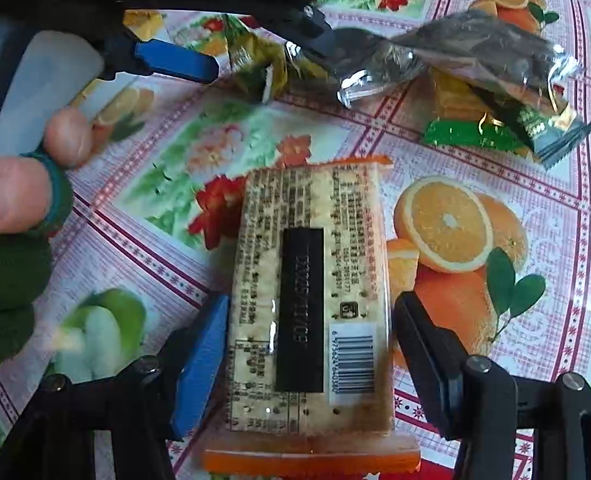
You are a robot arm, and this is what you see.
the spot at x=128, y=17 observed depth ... 25.0 centimeters.
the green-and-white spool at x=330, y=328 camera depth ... Not visible.
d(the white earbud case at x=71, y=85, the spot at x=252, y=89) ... Not in view.
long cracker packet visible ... True.
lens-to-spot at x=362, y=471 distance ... 8.8 centimeters.
